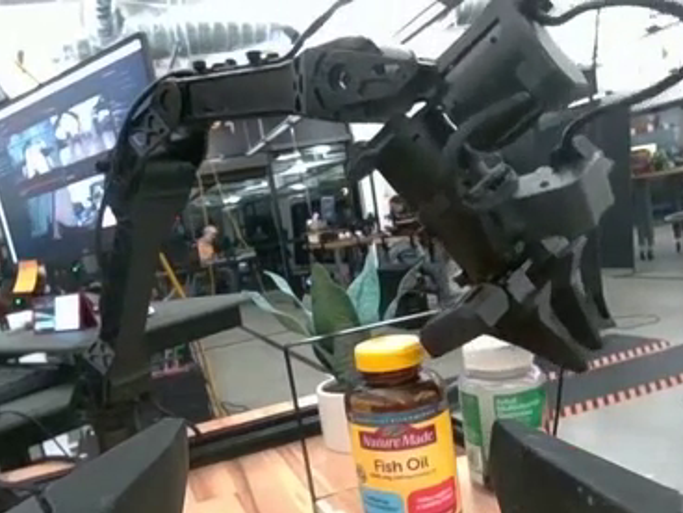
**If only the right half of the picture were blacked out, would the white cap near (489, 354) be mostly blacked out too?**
Yes.

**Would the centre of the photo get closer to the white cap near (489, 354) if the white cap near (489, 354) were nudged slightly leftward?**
Yes.

